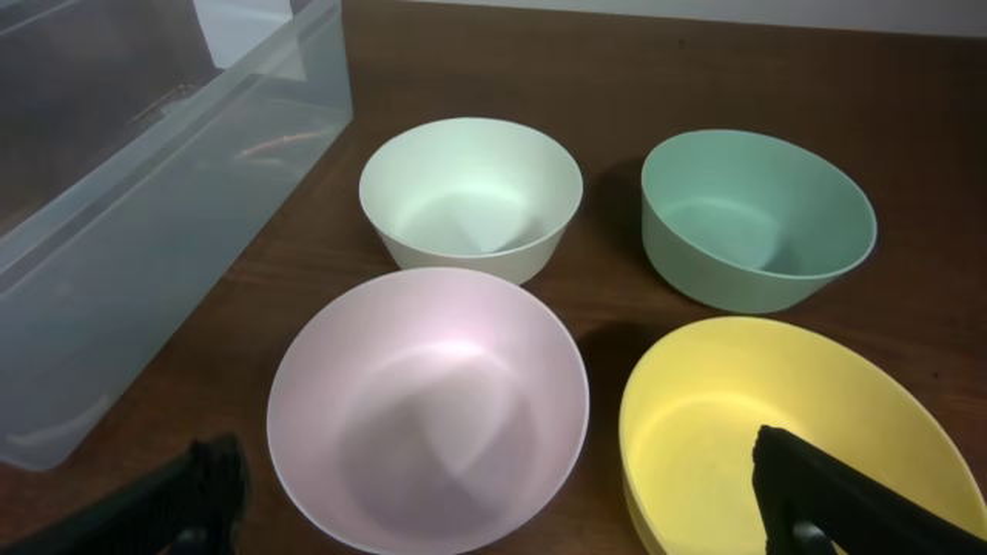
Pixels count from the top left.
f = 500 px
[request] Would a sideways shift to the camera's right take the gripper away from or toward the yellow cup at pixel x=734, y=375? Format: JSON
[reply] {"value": "toward"}
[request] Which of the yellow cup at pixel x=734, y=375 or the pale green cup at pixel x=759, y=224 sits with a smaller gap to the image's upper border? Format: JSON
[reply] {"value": "the pale green cup"}
